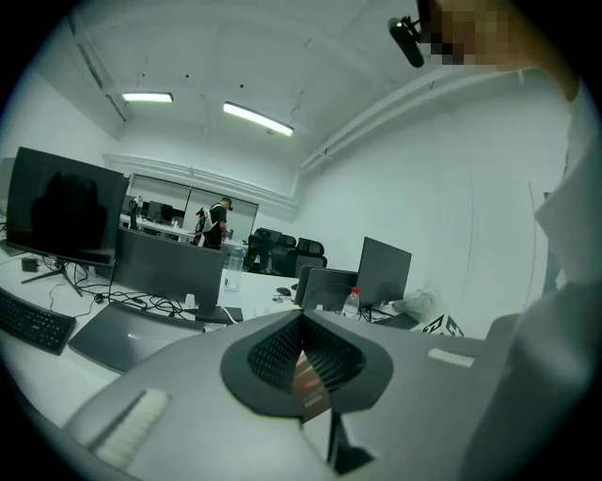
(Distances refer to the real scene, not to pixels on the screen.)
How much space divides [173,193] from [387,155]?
14.688 feet

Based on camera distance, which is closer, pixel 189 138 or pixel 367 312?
pixel 367 312

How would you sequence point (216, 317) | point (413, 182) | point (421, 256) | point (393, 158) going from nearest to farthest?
point (216, 317)
point (421, 256)
point (413, 182)
point (393, 158)

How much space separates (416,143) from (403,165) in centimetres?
32.8

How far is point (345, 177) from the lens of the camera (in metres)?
2.29

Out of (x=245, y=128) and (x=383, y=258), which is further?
(x=245, y=128)

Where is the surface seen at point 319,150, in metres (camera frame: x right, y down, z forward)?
(0.357, -1.663, 2.371)

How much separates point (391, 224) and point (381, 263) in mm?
889

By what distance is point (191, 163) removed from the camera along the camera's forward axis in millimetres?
2636

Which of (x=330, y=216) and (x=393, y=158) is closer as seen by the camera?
(x=393, y=158)

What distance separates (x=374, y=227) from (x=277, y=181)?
9.150 ft

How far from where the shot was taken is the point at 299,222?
11.604 ft

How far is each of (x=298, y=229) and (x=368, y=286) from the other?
9.413 feet

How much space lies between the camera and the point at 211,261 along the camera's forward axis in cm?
50.2

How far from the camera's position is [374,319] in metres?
0.72

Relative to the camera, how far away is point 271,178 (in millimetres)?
3435

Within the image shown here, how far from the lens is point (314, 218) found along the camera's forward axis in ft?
9.64

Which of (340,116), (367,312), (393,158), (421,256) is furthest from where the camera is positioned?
(340,116)

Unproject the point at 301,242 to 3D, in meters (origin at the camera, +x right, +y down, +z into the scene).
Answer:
(0.014, 0.031, 1.508)

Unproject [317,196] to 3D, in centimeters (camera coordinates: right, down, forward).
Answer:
(38.3, -95.6, 304.0)

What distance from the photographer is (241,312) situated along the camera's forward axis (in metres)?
0.54

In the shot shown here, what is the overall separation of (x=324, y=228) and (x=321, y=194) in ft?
2.76

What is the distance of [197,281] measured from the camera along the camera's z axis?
0.48 metres
